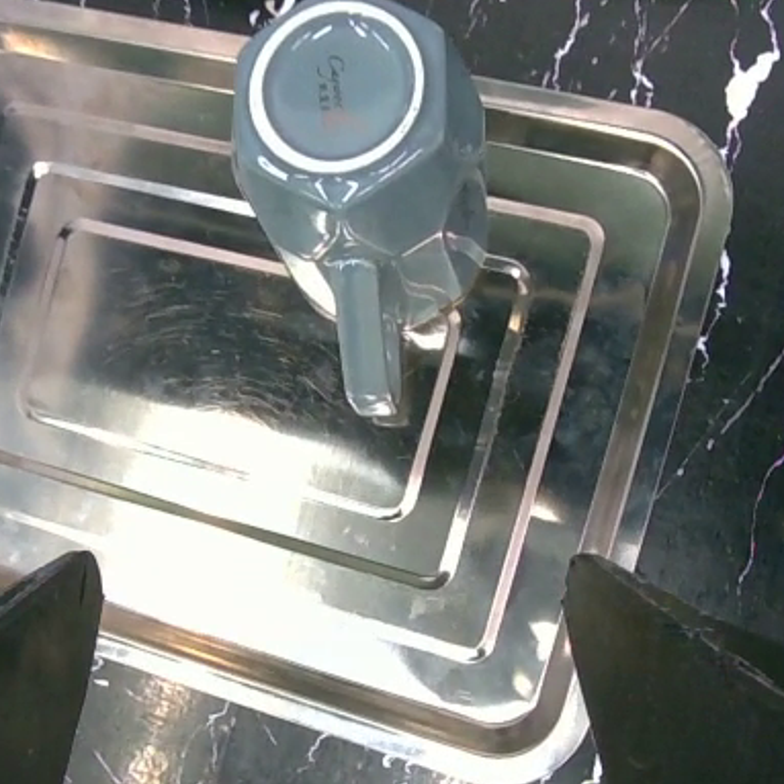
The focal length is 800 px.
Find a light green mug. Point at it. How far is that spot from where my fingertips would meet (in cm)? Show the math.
Where the fingertips would meet: pixel (330, 574), depth ≈ 14.9 cm
Light green mug: pixel (361, 121), depth ≈ 20.9 cm
Forward = object depth − fingertip depth = 20.9 − 14.9 = 6.0 cm
Right of the fingertips ≈ 0.7 cm
Down from the fingertips ≈ -11.0 cm
Straight-line distance = √(forward² + right² + down²) = √(6.0² + 0.7² + (-11.0)²) = 12.5 cm
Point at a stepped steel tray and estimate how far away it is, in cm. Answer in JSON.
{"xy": [82, 359], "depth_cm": 34.2}
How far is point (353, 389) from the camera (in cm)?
26.7
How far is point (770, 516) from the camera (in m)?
0.293
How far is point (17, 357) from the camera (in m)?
0.348
